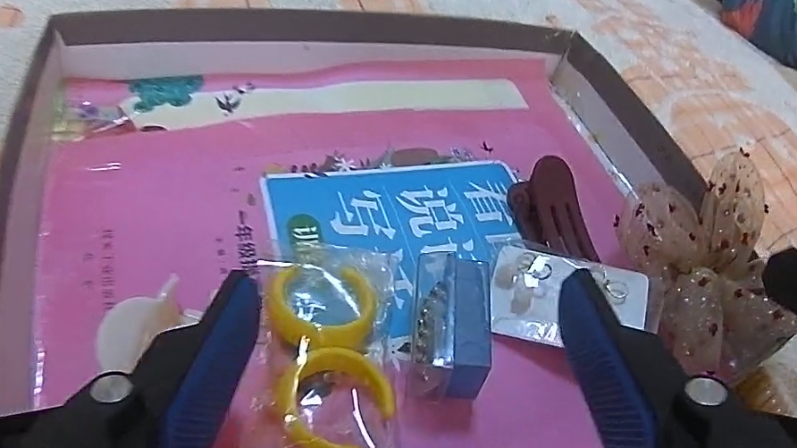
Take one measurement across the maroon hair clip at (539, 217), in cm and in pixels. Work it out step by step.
Real size ≈ 3.1 cm
Edges: (517, 225), (580, 205)
Size in the image = √((580 − 517)² + (225 − 205)²) = 66 px
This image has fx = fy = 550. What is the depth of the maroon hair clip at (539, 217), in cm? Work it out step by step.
Depth = focal length × real size ÷ size in the image = 550 × 3.1 ÷ 66 = 25.8 cm
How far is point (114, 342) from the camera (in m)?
0.123
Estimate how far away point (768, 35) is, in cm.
59.0
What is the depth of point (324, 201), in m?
0.226
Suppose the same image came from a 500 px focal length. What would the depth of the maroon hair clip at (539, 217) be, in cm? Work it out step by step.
Depth = focal length × real size ÷ size in the image = 500 × 3.1 ÷ 66 = 23.5 cm
